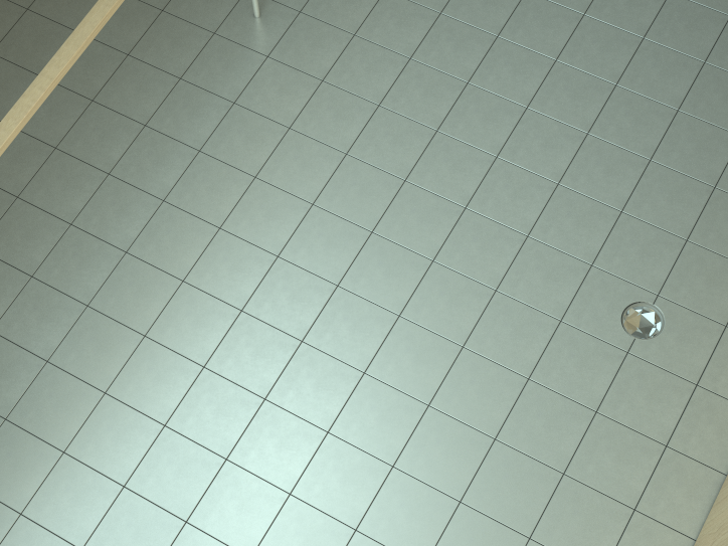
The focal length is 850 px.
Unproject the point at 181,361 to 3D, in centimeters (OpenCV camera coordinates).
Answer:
(-82, 39, 385)

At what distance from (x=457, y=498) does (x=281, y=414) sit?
85 centimetres

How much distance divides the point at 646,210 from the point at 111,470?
8.92ft

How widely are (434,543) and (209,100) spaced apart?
99.1 inches

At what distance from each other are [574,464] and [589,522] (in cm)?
26

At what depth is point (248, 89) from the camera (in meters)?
4.63

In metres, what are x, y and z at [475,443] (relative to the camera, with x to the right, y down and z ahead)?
(0.48, 0.72, 3.63)

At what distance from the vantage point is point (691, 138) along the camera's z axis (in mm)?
4430

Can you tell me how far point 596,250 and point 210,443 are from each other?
1.97 m

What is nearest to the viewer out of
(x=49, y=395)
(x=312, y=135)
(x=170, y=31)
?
(x=49, y=395)

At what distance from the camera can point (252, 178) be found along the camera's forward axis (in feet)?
14.3

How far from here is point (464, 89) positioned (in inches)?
181

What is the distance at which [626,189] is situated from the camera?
4.29m

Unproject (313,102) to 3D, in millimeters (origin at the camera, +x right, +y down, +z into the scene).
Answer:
(-257, -813, 4585)

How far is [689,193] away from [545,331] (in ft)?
3.28

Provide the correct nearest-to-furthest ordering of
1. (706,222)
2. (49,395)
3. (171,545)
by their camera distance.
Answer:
(171,545)
(49,395)
(706,222)

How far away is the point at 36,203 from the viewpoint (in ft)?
14.1

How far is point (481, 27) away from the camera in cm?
480

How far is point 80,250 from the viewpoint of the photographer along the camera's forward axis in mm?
4162

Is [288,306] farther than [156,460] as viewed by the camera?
Yes

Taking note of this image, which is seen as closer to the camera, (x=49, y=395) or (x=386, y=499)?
(x=386, y=499)

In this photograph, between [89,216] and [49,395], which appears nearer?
[49,395]

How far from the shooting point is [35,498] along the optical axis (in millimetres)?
3520
